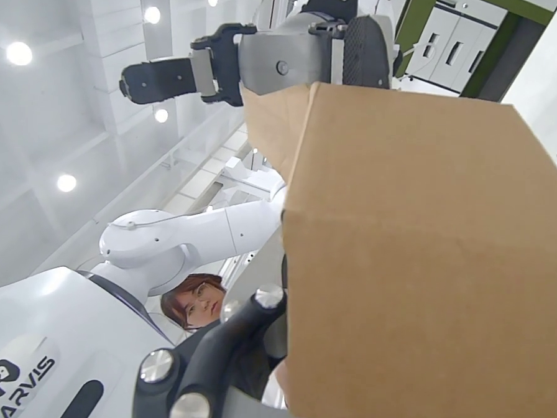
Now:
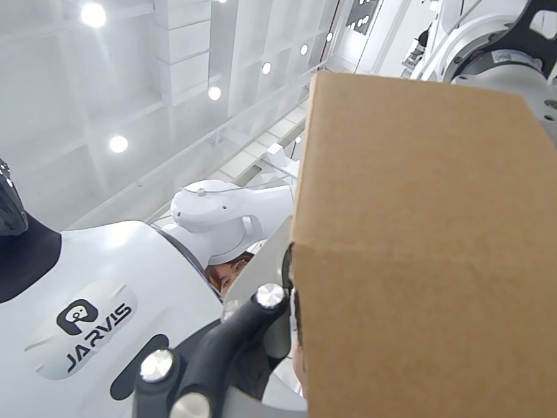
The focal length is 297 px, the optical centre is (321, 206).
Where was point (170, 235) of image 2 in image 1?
[99, 276]
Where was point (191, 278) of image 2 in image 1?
[123, 317]
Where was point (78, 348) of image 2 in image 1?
[3, 409]
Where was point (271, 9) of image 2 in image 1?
[207, 23]
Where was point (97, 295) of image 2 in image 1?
[18, 352]
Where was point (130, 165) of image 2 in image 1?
[83, 202]
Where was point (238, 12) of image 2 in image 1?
[172, 31]
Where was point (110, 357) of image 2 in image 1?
[40, 412]
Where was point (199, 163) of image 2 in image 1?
[156, 190]
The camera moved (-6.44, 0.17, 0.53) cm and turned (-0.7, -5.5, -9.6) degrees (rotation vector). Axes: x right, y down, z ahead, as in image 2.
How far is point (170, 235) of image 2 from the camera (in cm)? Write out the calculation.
Same point in image 1: (99, 276)
Lens distortion: too large to triangulate
Depth ≈ 43.1 cm
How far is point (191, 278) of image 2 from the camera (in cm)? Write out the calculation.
Same point in image 1: (123, 317)
Lens distortion: too large to triangulate
Depth ≈ 37.0 cm
